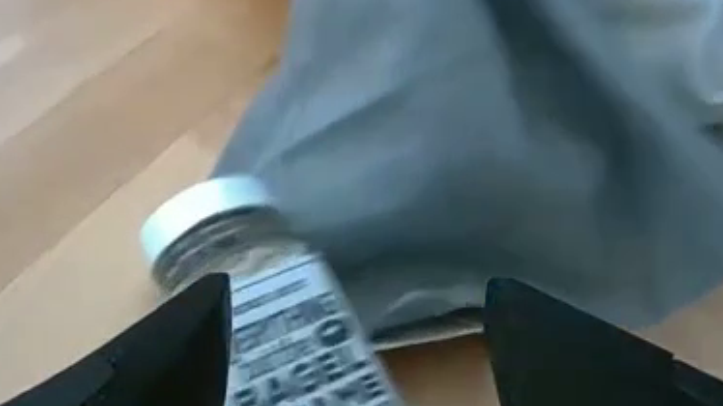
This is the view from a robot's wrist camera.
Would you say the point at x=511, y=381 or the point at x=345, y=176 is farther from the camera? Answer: The point at x=345, y=176
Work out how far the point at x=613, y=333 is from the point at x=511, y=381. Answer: 18 mm
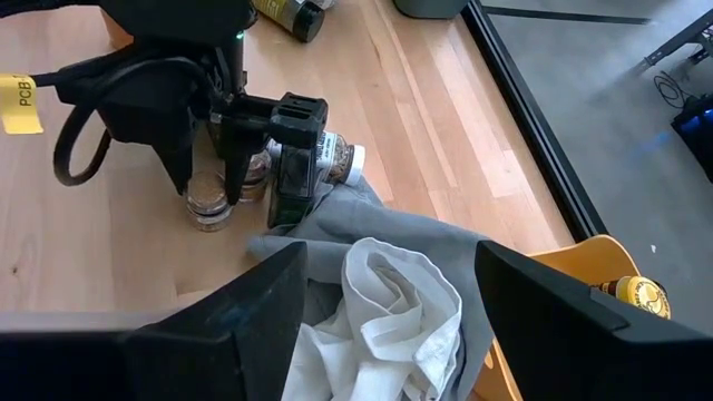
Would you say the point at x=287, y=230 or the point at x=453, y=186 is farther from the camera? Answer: The point at x=453, y=186
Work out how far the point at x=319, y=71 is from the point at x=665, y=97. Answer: 2987 mm
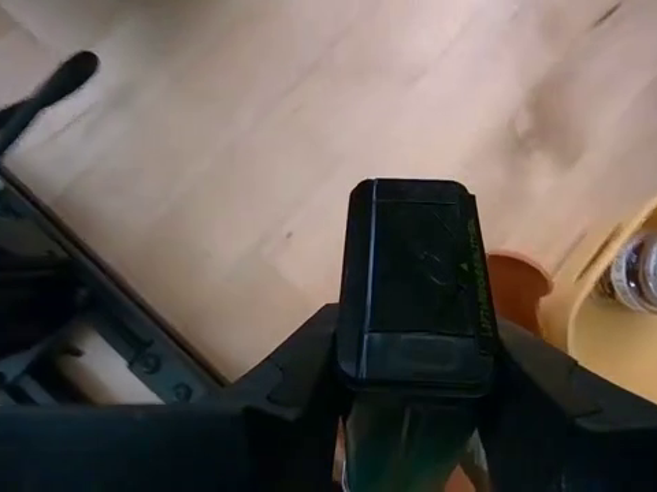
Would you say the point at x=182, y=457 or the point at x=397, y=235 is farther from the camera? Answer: The point at x=397, y=235
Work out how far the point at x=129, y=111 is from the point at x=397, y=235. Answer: 209 mm
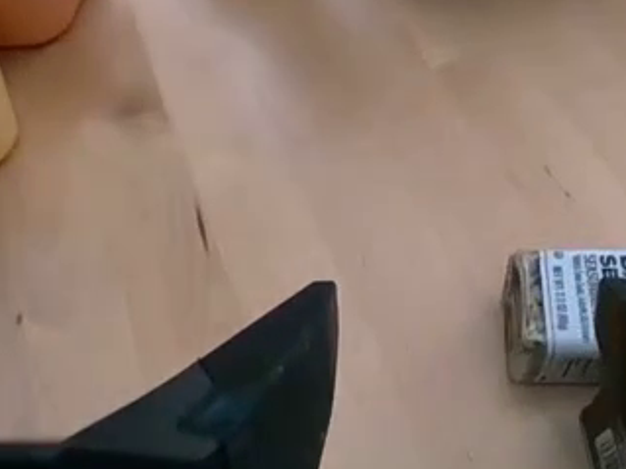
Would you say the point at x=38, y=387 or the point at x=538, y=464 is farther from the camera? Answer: The point at x=38, y=387
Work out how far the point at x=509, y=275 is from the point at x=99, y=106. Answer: 246 mm
